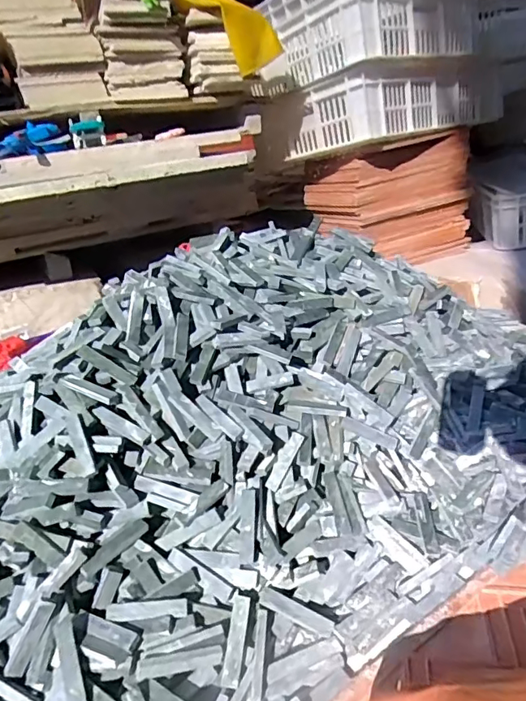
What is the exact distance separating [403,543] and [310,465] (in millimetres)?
113

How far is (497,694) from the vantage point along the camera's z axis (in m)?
0.295

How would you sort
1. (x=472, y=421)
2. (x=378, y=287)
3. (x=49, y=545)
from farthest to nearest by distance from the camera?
(x=378, y=287)
(x=472, y=421)
(x=49, y=545)

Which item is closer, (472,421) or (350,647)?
(350,647)

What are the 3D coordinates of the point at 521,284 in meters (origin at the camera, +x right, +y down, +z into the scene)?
(0.631, -0.162, 1.243)

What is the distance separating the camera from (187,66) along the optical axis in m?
0.950

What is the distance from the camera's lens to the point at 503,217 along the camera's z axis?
4.443ft

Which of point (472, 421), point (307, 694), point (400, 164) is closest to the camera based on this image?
point (307, 694)

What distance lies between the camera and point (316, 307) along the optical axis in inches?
24.11

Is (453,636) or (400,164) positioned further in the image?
(400,164)

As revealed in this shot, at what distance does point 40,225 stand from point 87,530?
2.301 feet

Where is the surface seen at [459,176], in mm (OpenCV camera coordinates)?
(532, -471, 1370)

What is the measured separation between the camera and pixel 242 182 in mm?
1071

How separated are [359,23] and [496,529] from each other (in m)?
0.946

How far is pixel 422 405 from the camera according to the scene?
1.918 ft

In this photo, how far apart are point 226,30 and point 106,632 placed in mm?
919

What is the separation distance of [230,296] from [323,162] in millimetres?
842

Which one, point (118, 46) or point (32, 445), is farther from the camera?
point (118, 46)

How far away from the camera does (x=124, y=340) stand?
528 mm

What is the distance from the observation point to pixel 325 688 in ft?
1.282

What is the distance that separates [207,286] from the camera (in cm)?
57.5

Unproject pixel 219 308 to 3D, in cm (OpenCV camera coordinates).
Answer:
(-4.7, -4.6, 56.4)

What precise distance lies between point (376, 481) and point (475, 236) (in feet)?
4.221
